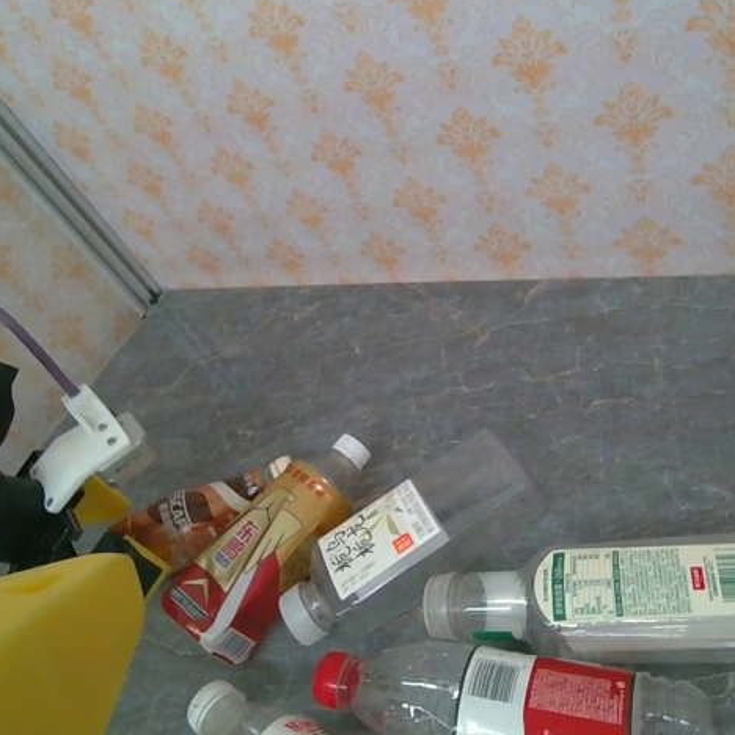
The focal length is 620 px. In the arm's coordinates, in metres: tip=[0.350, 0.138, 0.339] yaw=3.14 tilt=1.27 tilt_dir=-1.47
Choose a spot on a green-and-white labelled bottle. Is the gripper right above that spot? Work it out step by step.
Green-and-white labelled bottle: at (633, 585)
Where the gripper would land: below the picture
Gap right in the picture: about 0.023 m
Gap up in the picture: about 0.109 m
Picture right, in the arm's axes = (cos(yaw), sin(yaw)) = (cos(3.14), sin(3.14)) = (-1.000, 0.002)
Picture up, in the arm's axes = (-sin(yaw), cos(yaw)) = (-0.002, -1.000)
Move = gap right * picture right + gap up * picture up = 0.023 * (-1.000, 0.002) + 0.109 * (-0.002, -1.000) = (-0.023, -0.109) m
Goal = tip + move = (0.350, 0.138) + (-0.023, -0.109) = (0.327, 0.029) m
Distance to move = sqrt((-0.023)^2 + (-0.109)^2) = 0.111 m
Lined up (within 0.02 m)? 0.111 >= 0.02, so no
